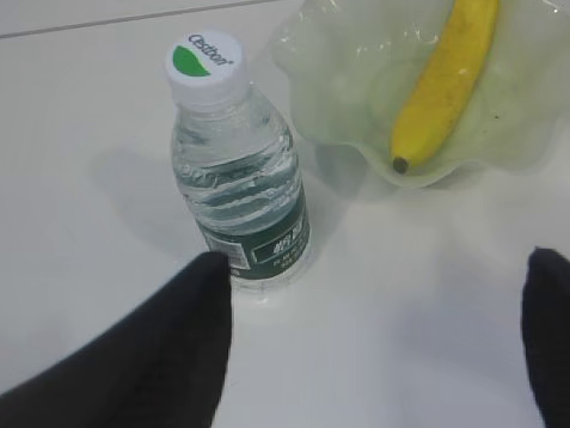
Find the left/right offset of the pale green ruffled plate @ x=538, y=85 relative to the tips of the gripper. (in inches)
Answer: 4.8 inches right.
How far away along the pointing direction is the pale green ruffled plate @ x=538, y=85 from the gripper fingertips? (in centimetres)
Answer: Around 31.2 centimetres forward.
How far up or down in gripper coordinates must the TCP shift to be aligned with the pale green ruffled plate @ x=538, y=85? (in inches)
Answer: Go 1.8 inches down.
